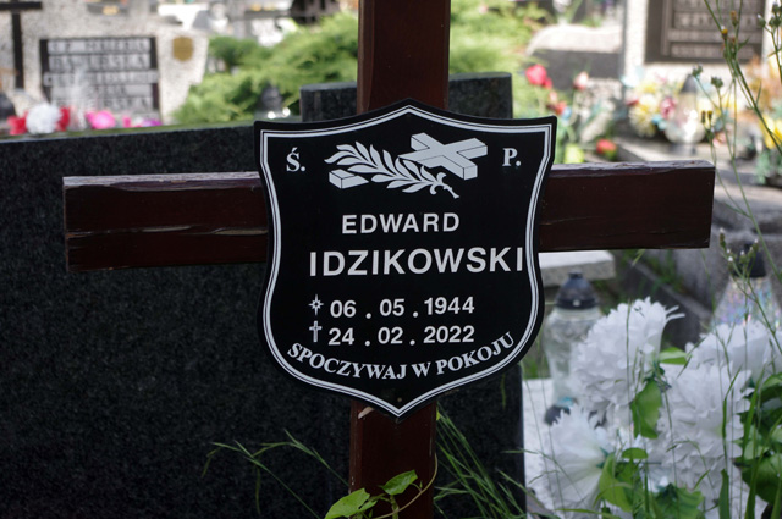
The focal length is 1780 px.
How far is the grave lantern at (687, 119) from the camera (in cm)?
525.0
